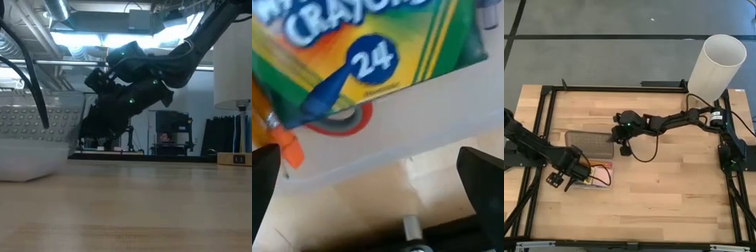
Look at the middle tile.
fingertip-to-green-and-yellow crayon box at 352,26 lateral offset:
left 0.8 cm
